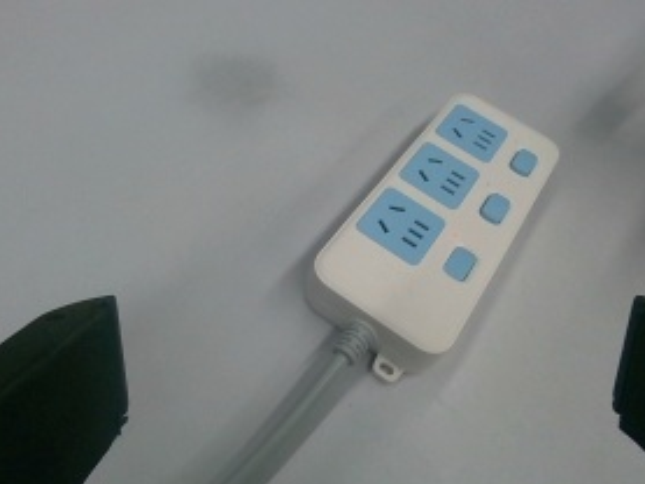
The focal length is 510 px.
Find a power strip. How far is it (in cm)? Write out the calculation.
Pixel: (408, 261)
Edges: (378, 186), (490, 280)
Apparent span = sqrt((490 - 378)^2 + (280 - 186)^2) = 146 px
Actual span: about 7.1 cm
Depth = focal length * actual span / apparent span = 510 * 7.1 / 146 = 24.8 cm
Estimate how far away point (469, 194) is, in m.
0.26
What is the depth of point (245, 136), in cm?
29.5
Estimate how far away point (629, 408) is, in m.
0.09
